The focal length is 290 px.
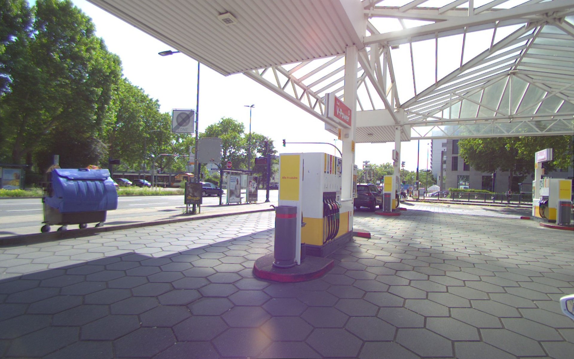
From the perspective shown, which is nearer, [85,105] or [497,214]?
[497,214]

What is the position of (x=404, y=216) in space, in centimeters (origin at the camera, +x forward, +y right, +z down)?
(1335, 521, 151)

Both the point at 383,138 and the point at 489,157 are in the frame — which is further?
the point at 489,157

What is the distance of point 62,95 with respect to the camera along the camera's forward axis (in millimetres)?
31309

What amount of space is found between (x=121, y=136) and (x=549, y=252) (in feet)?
193

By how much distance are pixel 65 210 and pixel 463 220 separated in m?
14.0

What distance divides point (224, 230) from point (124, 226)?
265 centimetres

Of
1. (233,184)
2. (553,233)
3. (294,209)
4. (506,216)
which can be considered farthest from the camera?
(233,184)

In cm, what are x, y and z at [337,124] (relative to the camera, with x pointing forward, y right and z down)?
(751, 122, -140)

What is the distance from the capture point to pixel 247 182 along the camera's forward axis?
71.7 ft

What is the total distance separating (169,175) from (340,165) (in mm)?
66183

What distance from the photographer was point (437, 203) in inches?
974

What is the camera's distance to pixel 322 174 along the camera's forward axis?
5.65 meters

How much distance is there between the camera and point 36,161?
38697 mm

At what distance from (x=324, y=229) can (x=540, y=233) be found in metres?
8.29

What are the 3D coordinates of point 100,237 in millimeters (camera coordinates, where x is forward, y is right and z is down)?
(7073, -4542, 1292)

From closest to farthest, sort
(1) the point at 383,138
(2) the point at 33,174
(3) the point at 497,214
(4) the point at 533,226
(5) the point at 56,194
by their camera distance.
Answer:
(5) the point at 56,194, (4) the point at 533,226, (3) the point at 497,214, (1) the point at 383,138, (2) the point at 33,174

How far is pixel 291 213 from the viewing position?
4694 mm

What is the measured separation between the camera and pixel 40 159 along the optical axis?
1417 inches

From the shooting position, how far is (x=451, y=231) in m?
9.42

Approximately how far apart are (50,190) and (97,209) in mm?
1045

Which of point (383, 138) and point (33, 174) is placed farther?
point (33, 174)

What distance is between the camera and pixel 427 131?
72.2ft
